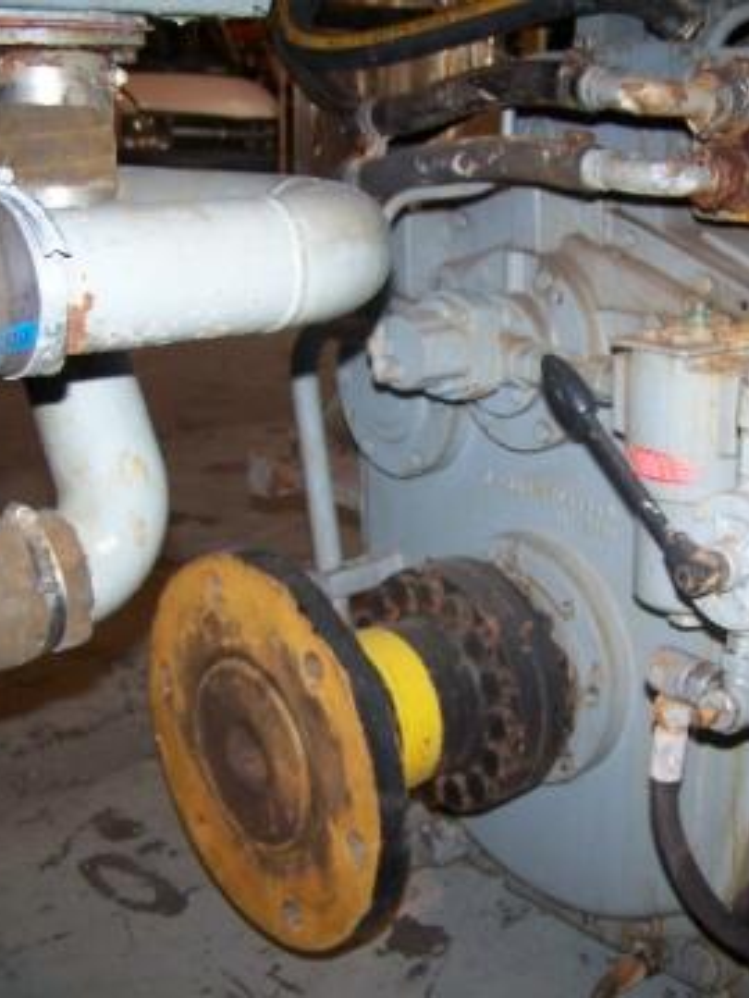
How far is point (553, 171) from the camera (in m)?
1.19
